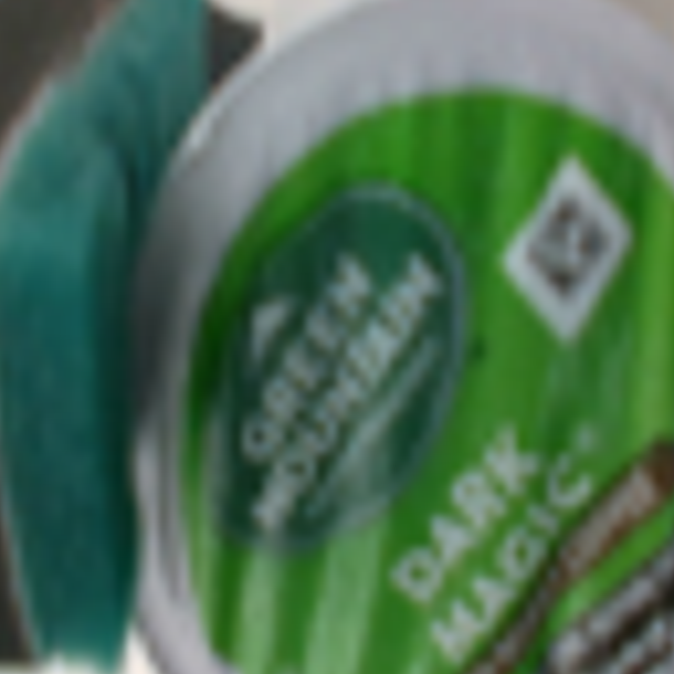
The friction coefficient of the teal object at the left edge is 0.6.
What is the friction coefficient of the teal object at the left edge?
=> It is 0.6.
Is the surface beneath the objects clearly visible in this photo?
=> No, very little of it is visible.
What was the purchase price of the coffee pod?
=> The photo does not show its price.
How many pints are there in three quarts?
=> Six pints.
Using depth, how far is the small white green-lidded kcup @ (x=415, y=331) from pixel (x=289, y=500)? No need to be exact.
=> 3 cm
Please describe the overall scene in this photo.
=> A blurry close-up shows the round lid of a coffee pod, which is mostly green with a pale rim and bears printed text, a dark green emblem and a white diamond. A teal, finger-like object stands along the left edge, beside the pod. Only small dark and pale patches of the background can be seen.
How far does the small white green-lidded kcup @ (x=415, y=331) lie from the point of view of this shot? No need to be exact.
=> 12 cm
